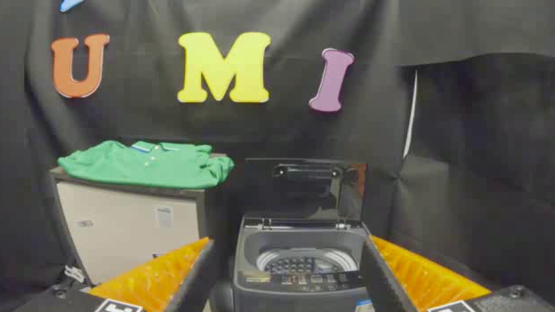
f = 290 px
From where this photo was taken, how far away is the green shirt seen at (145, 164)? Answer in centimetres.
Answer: I'd estimate 61.4 cm.
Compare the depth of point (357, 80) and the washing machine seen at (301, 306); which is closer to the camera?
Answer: Looks like the washing machine seen at (301, 306).
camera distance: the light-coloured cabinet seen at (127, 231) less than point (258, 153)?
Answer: yes
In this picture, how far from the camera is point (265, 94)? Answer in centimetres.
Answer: Its depth is about 108.4 cm.
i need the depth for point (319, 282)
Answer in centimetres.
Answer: Around 59.3 cm.
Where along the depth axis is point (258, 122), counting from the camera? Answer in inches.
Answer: Close to 44.4 in.
